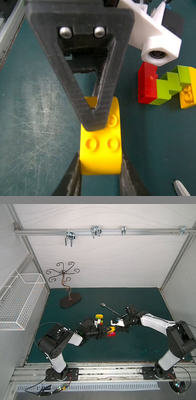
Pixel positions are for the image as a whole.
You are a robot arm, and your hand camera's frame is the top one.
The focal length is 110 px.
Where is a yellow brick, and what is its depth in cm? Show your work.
Position in the image: (99, 149)
Endpoints: (80, 136), (120, 135)
Apparent span = sqrt((120 - 80)^2 + (136 - 135)^2) = 40 px
Physical span ≈ 3.2 cm
Depth = focal length * physical span / apparent span = 110 * 3.2 / 40 = 8.8 cm
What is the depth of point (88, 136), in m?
0.087
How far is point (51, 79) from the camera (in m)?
0.208
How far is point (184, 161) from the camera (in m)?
0.173
